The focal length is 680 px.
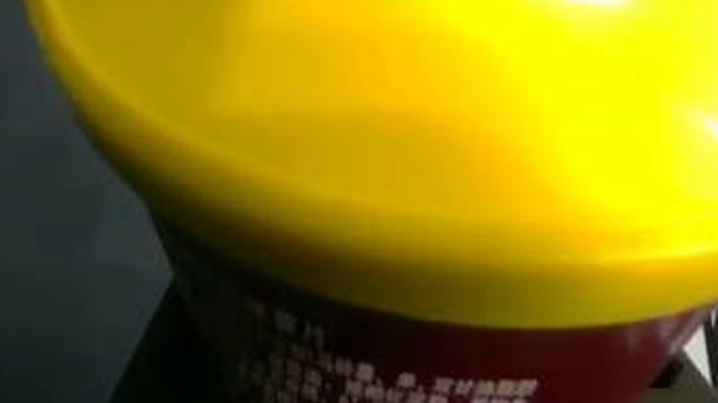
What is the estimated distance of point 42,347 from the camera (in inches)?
8.78

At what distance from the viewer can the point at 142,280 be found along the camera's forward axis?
0.242 meters

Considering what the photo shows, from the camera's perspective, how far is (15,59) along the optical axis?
0.296m

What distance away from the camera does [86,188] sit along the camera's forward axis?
0.260 m

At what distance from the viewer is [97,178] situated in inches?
10.37

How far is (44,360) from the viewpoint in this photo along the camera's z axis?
221 mm

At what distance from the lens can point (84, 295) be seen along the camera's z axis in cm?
23.6

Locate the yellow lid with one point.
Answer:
(483, 51)

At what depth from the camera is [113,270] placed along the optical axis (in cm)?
24.2
